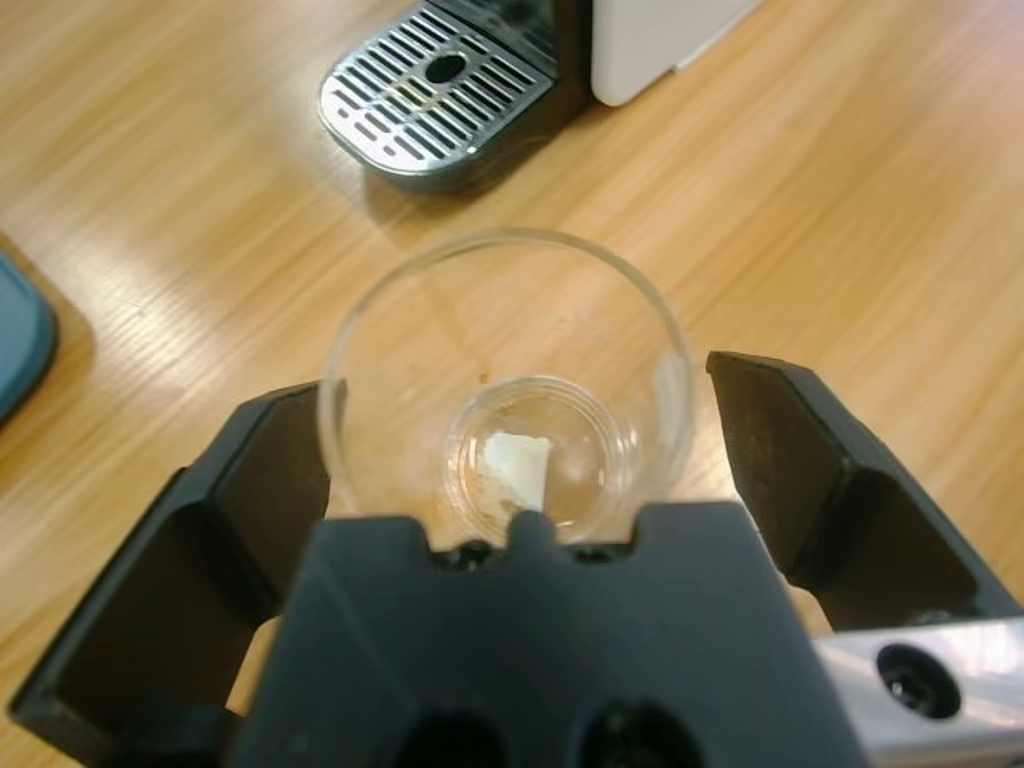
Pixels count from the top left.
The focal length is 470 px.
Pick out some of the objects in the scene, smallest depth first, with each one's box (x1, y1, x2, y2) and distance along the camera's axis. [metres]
white paper piece: [483, 432, 552, 512], 0.161 m
coffee machine: [318, 0, 762, 192], 0.191 m
blue tray: [0, 251, 58, 422], 0.205 m

